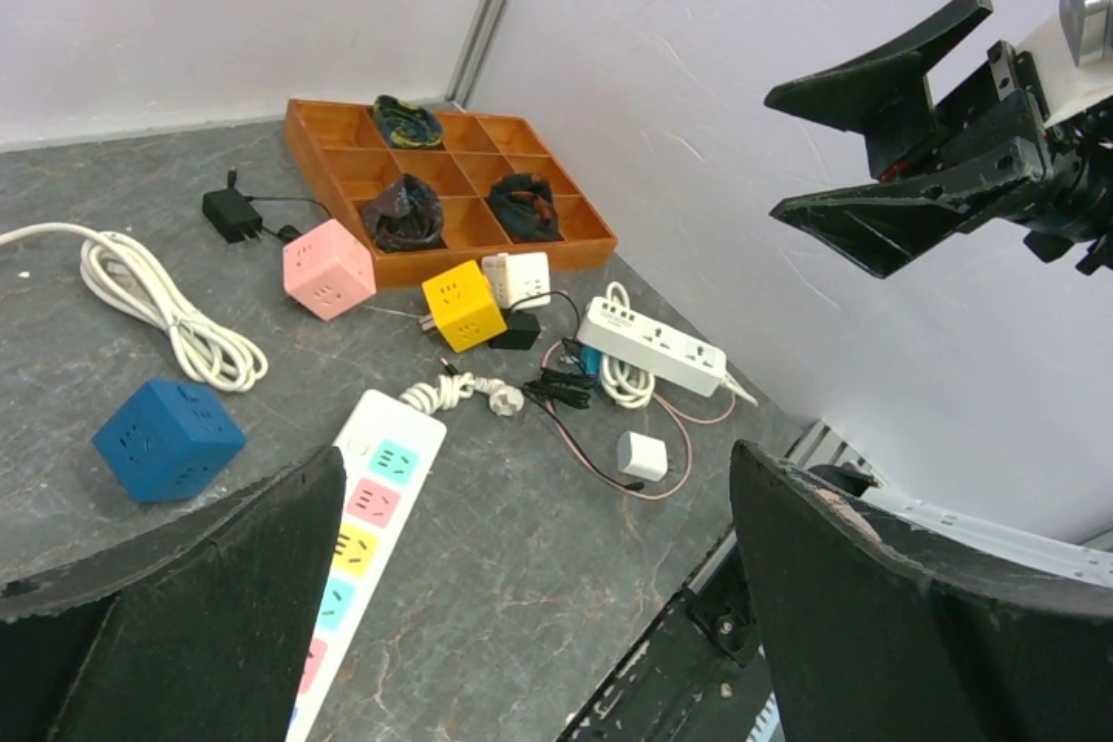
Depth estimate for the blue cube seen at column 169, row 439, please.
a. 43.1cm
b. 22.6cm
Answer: a. 43.1cm
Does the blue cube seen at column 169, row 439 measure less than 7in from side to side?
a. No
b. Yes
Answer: b. Yes
